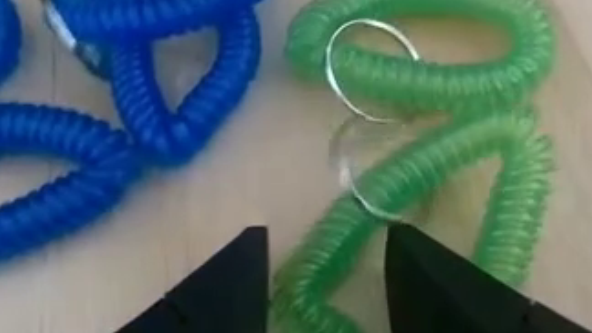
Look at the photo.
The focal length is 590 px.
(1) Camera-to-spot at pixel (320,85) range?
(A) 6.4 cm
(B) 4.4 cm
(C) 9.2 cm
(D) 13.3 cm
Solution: D
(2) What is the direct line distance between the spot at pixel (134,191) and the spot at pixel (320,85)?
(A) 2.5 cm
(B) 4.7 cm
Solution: B
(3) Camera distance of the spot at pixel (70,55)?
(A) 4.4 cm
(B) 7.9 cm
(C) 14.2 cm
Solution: C
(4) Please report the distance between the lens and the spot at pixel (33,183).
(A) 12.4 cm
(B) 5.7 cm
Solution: A
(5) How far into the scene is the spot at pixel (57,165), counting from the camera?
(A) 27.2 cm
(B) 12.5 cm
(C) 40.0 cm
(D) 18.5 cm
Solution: B
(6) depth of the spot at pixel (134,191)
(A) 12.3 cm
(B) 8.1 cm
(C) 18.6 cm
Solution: A
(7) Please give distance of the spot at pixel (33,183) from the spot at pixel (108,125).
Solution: 2.0 cm.
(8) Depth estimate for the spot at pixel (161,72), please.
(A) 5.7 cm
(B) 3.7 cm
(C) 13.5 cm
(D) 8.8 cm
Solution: C
